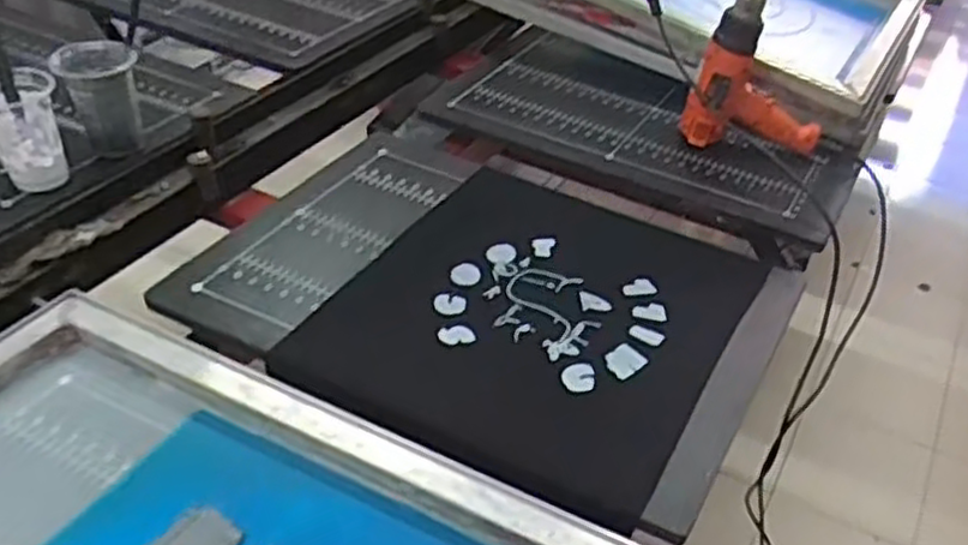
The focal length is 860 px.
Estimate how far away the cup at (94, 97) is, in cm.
106.1
